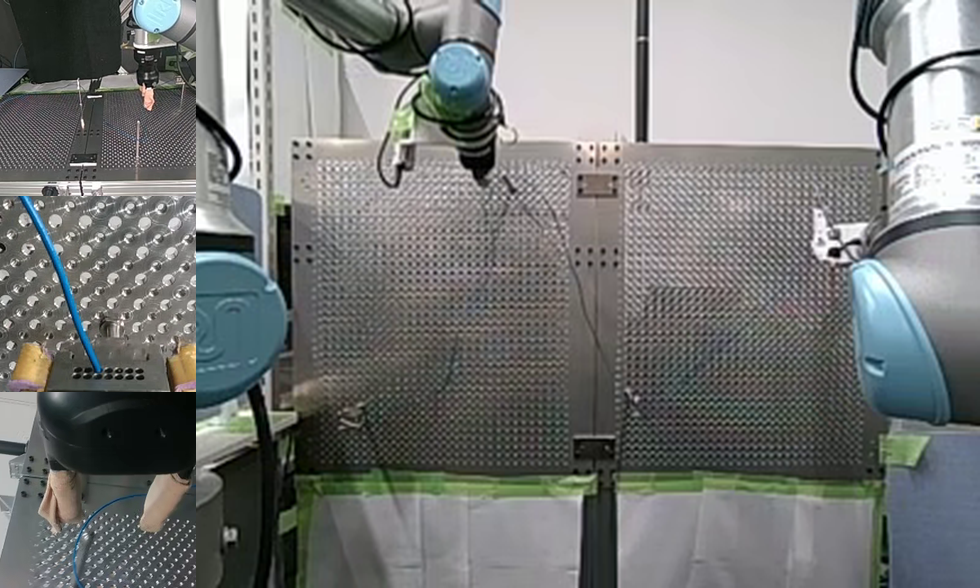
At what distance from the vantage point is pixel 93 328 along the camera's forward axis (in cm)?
26.1

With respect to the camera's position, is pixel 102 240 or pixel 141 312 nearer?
pixel 102 240

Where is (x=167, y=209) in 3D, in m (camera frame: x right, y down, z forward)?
(0.045, -0.055, 0.222)

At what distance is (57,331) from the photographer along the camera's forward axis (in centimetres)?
26.4

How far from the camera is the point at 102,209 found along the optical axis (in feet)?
0.734

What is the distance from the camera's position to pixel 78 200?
222 mm

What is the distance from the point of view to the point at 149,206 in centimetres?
22.1

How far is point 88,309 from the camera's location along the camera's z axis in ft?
0.836

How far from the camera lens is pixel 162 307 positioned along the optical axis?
254 mm

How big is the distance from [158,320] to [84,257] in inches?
2.94

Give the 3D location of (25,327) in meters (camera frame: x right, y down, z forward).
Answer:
(-0.056, 0.026, 0.264)

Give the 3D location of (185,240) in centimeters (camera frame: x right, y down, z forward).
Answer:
(5.9, -3.6, 22.9)

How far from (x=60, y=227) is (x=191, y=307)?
0.112 meters

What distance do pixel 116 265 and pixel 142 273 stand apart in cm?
1.9

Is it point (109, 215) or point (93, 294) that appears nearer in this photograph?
point (109, 215)

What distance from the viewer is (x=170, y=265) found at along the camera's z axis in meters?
0.237

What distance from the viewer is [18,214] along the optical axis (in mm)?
228

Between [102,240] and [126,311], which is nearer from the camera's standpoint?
[102,240]

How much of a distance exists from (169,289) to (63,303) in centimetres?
7.9

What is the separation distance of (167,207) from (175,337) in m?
0.100

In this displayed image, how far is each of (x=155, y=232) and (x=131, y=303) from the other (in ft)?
0.182
